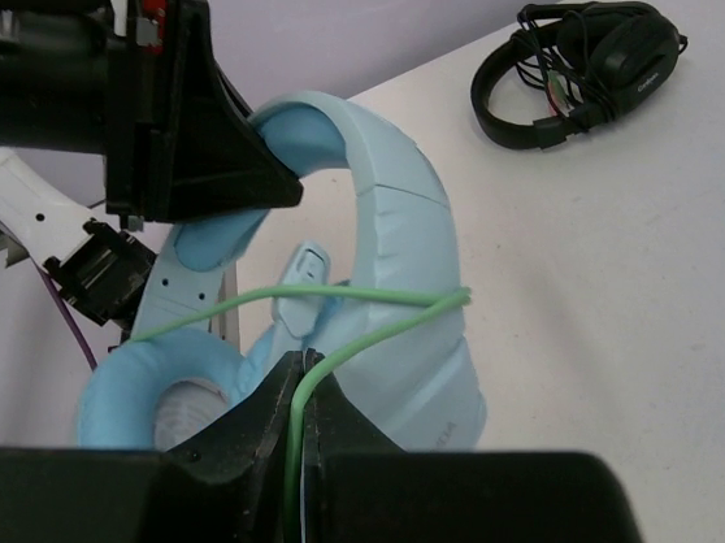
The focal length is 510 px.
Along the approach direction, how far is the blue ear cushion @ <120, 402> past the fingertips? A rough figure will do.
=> Around 0.02 meters forward.
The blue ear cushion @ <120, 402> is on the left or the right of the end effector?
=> Left, judging by the image.
